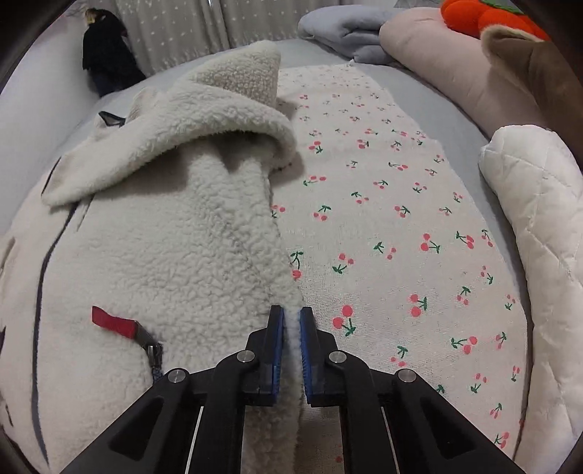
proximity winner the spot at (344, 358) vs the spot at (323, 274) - the spot at (344, 358)
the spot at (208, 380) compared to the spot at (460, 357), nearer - the spot at (208, 380)
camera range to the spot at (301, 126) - 21.4cm
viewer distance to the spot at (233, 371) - 6.7cm
